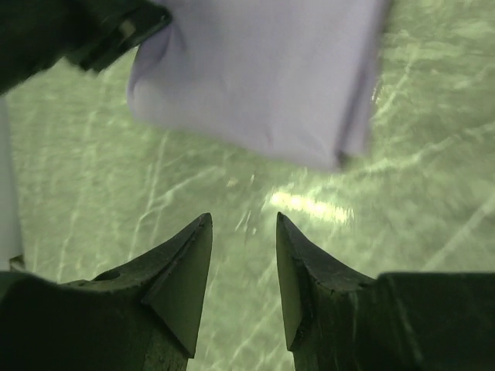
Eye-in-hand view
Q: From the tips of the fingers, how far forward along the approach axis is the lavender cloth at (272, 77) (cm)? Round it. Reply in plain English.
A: The lavender cloth: 16 cm.
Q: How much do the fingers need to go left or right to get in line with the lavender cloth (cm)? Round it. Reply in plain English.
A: Should be 2 cm right.
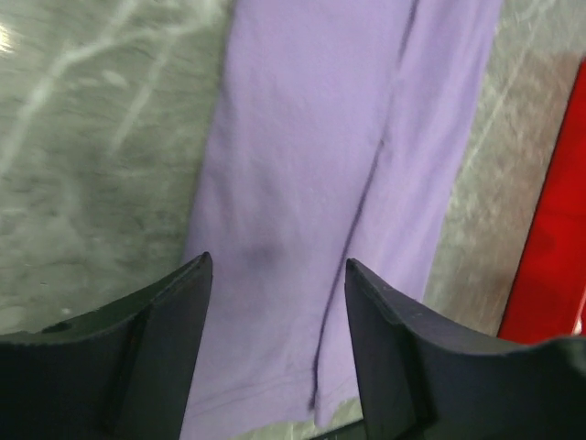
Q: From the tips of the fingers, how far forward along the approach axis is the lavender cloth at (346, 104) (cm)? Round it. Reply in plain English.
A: The lavender cloth: 12 cm.
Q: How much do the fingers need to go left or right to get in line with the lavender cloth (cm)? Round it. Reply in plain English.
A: Should be 4 cm right.
